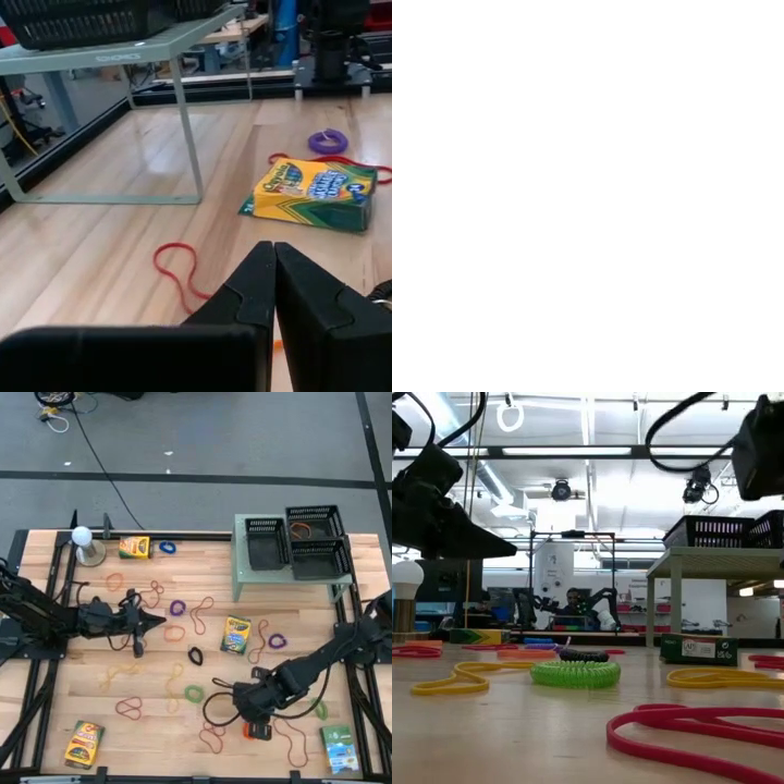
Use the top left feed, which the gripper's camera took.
| measured depth of pixel (205, 296) | 254 millimeters |
| depth of the yellow-green crayon box at (310, 193) | 298 millimeters |
| point-to-point distance the purple coil at (326, 140)–the yellow-green crayon box at (310, 193) | 151 millimeters |
| straight-line distance pixel (137, 222) to pixel (292, 356) | 283 millimeters |
| far object pixel (292, 356) vs the purple coil at (326, 140) | The purple coil at (326, 140) |
| pixel (14, 158) depth beyond pixel (137, 222) | 2356 millimeters |
